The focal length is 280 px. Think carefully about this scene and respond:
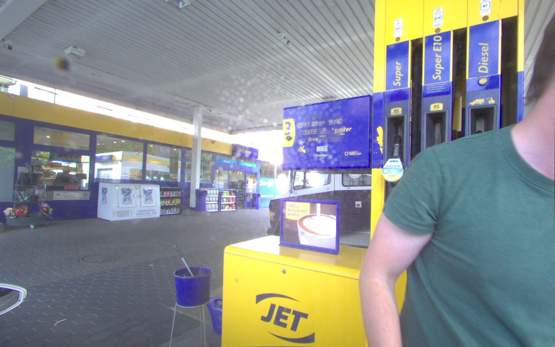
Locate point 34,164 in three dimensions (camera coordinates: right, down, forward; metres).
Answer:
(-7.42, -0.41, 8.67)

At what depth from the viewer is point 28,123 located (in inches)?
326

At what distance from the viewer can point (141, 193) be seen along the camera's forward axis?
1025 centimetres

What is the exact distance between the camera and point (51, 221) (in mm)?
8393

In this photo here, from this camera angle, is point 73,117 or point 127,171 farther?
point 127,171

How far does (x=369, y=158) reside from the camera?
1203 millimetres

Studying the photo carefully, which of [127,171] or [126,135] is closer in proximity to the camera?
[126,135]

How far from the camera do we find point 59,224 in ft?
26.8

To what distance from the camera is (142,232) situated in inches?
317

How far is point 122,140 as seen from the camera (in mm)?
11375

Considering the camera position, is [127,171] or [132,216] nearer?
[132,216]

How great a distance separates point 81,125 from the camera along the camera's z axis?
30.6 feet

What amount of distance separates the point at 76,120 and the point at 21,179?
8.33ft

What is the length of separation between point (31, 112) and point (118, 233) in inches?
171

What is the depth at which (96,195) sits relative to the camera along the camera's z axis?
32.3 feet

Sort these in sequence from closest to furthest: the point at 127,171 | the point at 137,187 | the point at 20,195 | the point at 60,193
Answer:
the point at 20,195 < the point at 60,193 < the point at 137,187 < the point at 127,171

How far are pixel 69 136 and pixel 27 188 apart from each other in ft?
9.40

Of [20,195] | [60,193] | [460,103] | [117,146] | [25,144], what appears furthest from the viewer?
[117,146]

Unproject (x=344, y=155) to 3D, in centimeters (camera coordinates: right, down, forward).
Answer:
(29, -10, 125)

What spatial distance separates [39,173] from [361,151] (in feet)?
31.1

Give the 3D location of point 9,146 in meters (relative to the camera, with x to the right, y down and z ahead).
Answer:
(-7.54, -0.87, 7.99)

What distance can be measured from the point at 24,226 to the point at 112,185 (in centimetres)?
250

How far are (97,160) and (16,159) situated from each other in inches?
94.3
